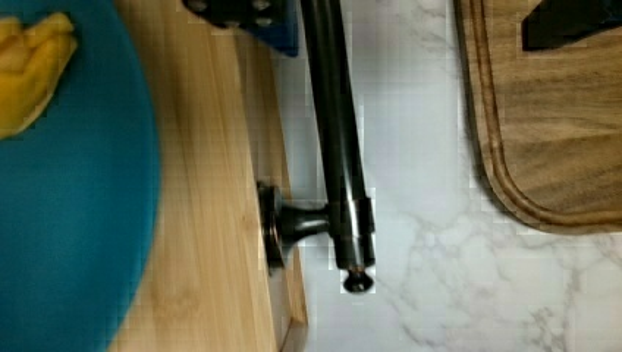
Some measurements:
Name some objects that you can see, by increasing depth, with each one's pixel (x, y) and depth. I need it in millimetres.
1. yellow pepper: [33, 62]; 181 mm
2. blue plate: [79, 187]; 197 mm
3. wooden cutting board: [549, 123]; 303 mm

